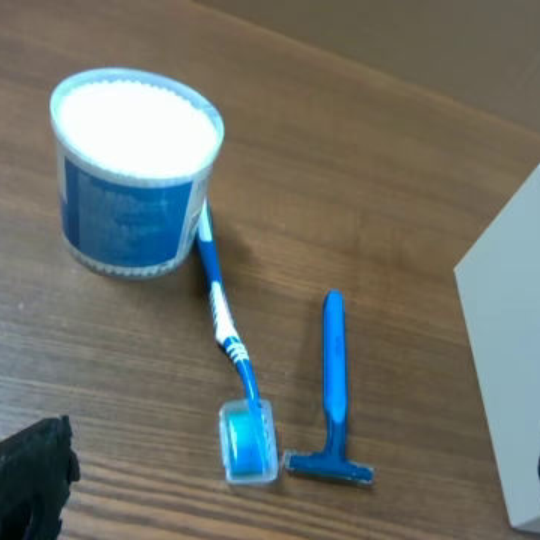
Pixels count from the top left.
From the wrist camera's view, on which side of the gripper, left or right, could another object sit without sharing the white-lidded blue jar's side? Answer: Right.
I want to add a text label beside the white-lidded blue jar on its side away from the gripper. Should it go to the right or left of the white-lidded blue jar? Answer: Left.
